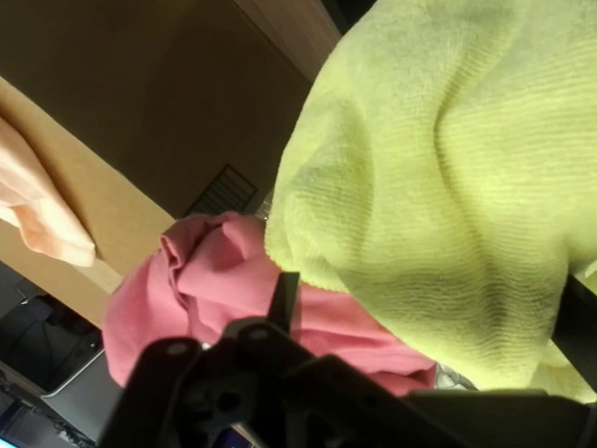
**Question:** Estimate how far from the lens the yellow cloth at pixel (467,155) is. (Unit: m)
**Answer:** 0.128 m

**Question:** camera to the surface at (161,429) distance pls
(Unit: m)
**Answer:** 0.085 m

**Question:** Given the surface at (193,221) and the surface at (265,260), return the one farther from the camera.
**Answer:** The surface at (193,221)

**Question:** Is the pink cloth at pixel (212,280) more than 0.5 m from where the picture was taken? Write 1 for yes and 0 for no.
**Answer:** 0

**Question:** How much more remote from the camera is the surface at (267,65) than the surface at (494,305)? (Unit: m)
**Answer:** 0.385 m

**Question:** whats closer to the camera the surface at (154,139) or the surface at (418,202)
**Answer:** The surface at (418,202)

